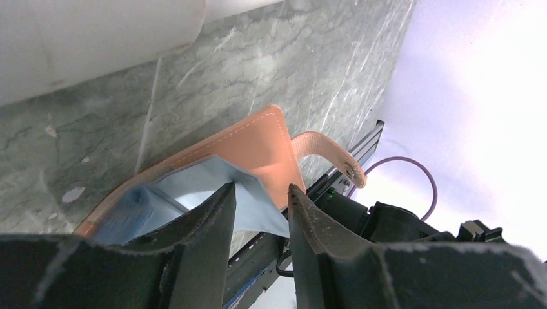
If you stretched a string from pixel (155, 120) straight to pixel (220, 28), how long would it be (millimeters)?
about 57 millimetres
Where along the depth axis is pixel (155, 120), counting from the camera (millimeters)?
about 131 millimetres
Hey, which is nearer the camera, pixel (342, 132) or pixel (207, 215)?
pixel (207, 215)
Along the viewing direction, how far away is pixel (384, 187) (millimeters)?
about 651 millimetres
